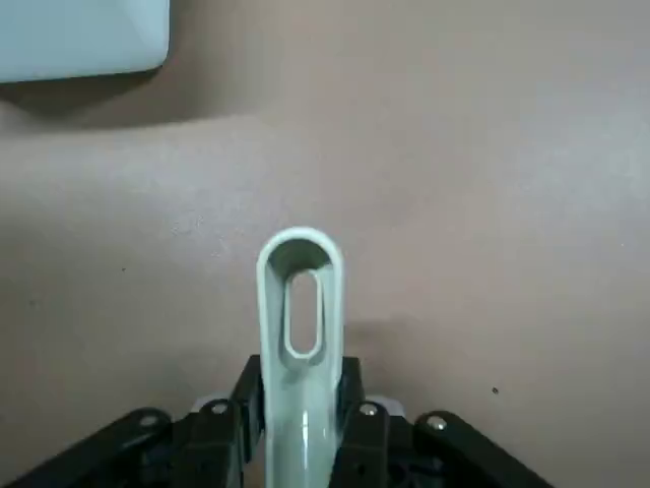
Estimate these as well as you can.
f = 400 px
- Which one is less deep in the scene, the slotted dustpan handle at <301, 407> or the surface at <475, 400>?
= slotted dustpan handle at <301, 407>
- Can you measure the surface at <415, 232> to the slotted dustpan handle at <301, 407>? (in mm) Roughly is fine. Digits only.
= 133
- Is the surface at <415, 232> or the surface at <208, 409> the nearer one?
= surface at <208, 409>
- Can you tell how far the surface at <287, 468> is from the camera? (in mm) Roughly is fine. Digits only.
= 142
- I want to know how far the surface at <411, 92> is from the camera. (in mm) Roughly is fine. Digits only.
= 260
